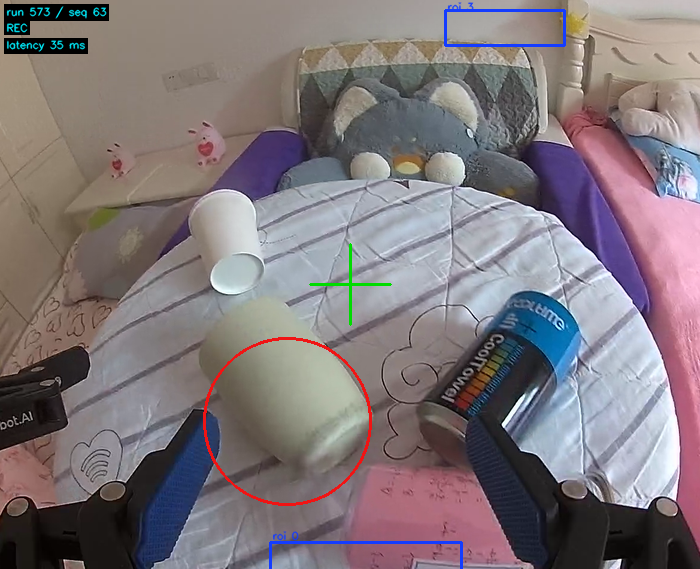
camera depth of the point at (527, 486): 0.069 metres.
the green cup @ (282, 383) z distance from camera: 0.201 metres.
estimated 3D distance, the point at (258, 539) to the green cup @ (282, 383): 0.108 metres.
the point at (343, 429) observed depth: 0.188 metres.
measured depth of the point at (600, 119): 0.891 metres.
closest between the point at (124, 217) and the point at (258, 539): The point at (258, 539).
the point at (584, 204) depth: 0.614 metres.
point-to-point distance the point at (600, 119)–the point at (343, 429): 1.230 metres.
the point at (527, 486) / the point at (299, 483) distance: 0.185 metres.
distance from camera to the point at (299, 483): 0.215 metres.
